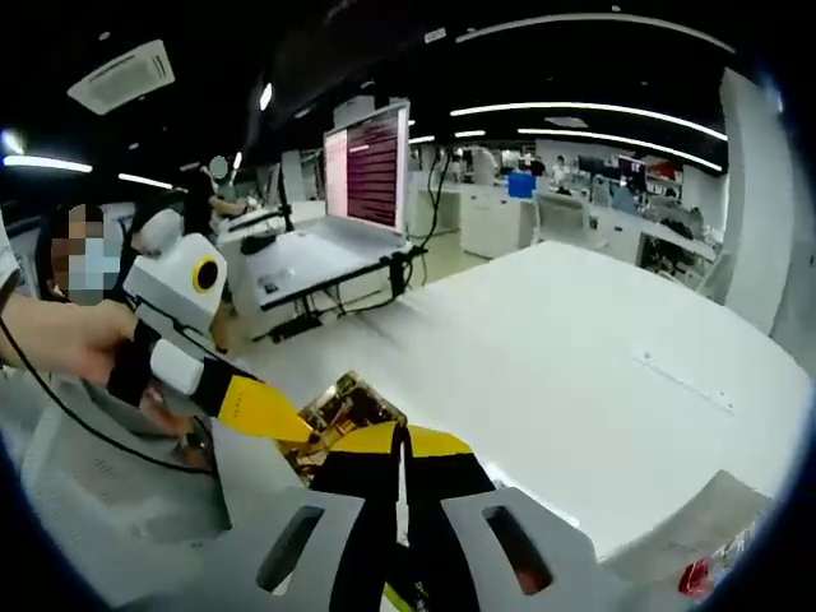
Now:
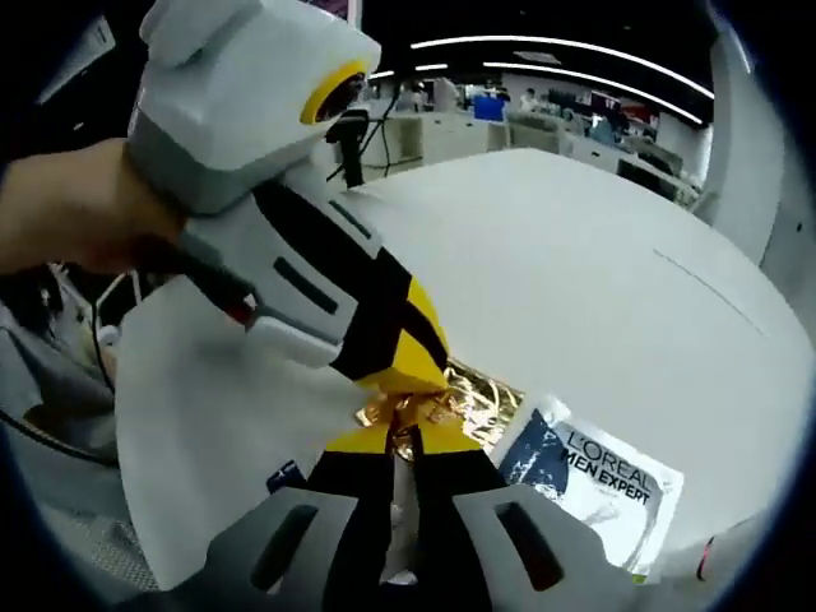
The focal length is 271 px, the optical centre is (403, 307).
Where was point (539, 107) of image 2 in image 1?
[571, 175]
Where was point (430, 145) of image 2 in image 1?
[467, 220]
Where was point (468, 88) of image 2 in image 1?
[505, 154]
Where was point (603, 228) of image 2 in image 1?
[586, 339]
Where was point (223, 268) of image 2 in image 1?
moved
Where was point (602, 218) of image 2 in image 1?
[590, 327]
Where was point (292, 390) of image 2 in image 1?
hidden
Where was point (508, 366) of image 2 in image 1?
[477, 446]
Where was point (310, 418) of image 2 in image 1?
hidden
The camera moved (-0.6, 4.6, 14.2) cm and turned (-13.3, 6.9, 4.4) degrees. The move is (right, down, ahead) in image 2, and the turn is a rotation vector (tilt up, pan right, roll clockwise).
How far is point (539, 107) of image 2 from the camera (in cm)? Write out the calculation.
Match in image 1: (571, 175)
Lens distortion: too large to triangulate
Estimated depth ≈ 348.5 cm
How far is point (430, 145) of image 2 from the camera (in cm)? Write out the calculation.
Match in image 1: (467, 220)
Lens distortion: too large to triangulate
Estimated depth ≈ 244.8 cm
